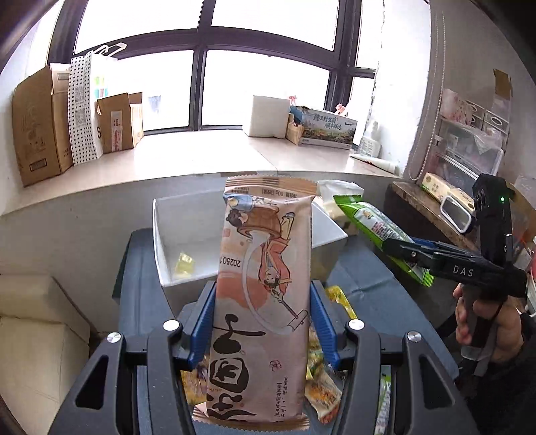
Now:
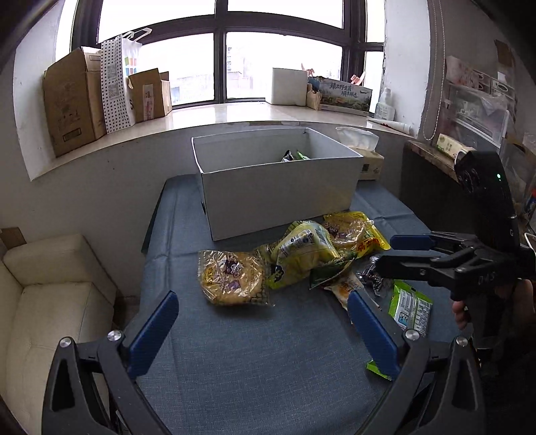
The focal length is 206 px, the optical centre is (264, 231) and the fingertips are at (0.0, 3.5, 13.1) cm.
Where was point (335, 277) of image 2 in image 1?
[306, 379]
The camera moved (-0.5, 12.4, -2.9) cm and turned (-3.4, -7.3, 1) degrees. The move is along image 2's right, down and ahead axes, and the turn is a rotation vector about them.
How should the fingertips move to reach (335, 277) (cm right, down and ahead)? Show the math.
In image 1: (306, 379)
Lens distortion: too large to triangulate
Depth ≈ 25.7 cm
Right of the camera ≈ 9.4 cm
Down from the camera ≈ 6.0 cm
From the fingertips = (right, down, depth) - fingertips = (9.4, 6.0, 25.7) - (0.0, 3.5, 13.1) = (9.4, 2.5, 12.6) cm
Between the fingers? no
